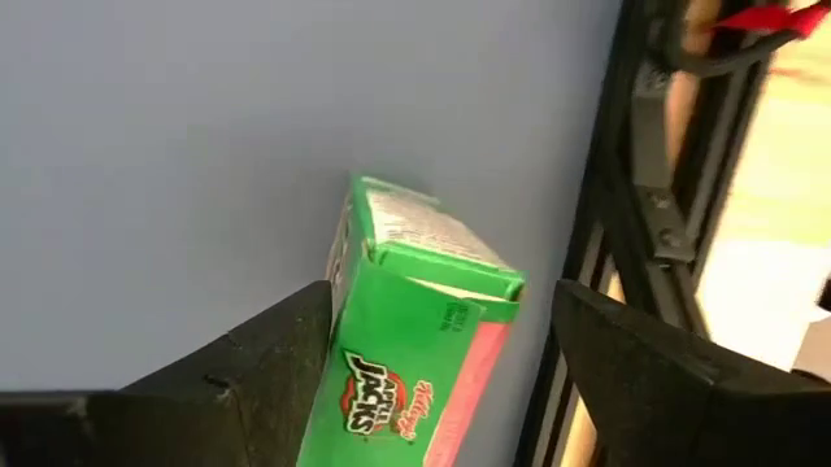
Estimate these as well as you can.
Operator: Compute the distance between the fingertips and the green cereal box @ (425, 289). Measure in cm. Tell me briefly.
Robot: Around 2cm, I'd say.
